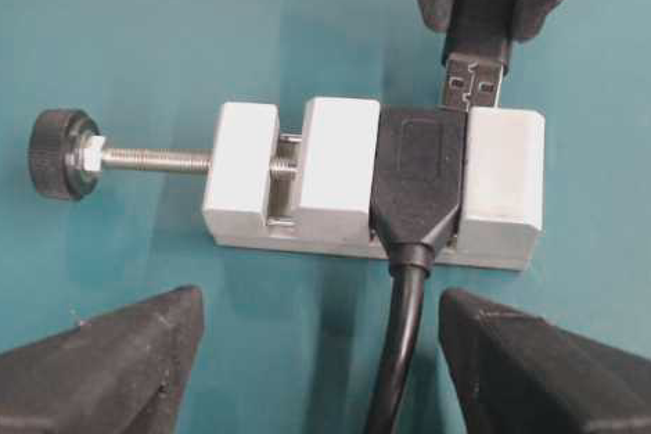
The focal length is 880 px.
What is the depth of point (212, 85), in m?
0.206
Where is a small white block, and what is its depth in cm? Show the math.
Location: (238, 179)
Endpoints: (231, 233), (250, 102)
Size in the image = √((250 - 231)² + (233 - 102)²) = 132 px
Actual size ≈ 2.7 cm
Depth = focal length × actual size / size in the image = 880 × 2.7 / 132 = 18.0 cm
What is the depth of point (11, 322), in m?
0.184
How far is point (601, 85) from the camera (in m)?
0.200
